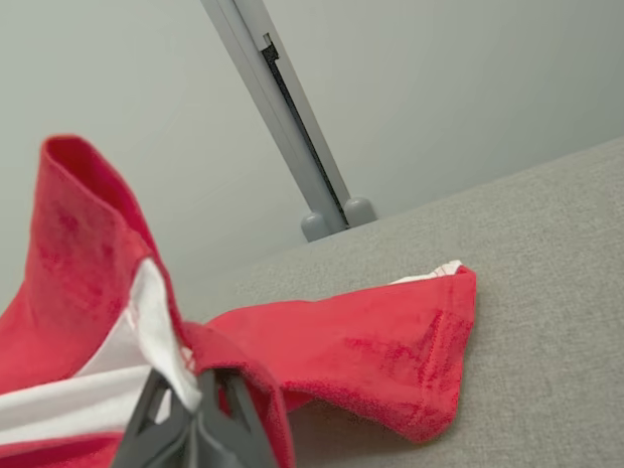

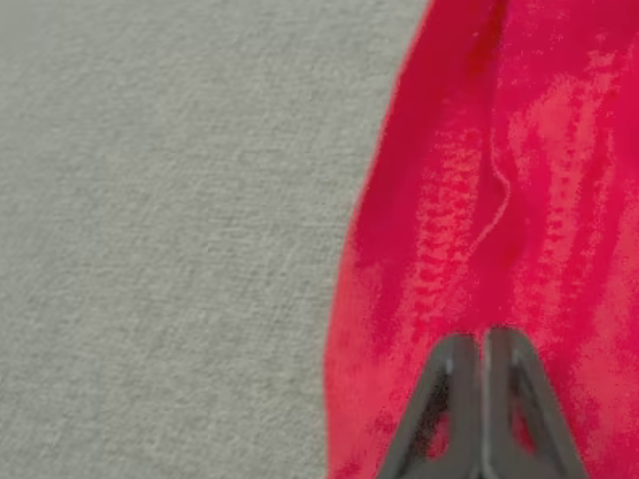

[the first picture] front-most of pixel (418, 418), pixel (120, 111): Pixel (418, 418)
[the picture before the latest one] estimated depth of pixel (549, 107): 0.718 m
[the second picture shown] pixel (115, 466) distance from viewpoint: 0.188 m
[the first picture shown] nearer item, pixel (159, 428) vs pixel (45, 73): Pixel (159, 428)
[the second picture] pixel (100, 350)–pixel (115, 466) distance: 0.037 m
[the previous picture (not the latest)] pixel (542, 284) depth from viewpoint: 0.298 m
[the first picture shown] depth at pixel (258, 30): 0.686 m
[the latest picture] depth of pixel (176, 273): 0.219 m
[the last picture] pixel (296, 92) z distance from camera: 0.243 m
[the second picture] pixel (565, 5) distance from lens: 0.110 m
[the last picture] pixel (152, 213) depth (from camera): 0.240 m
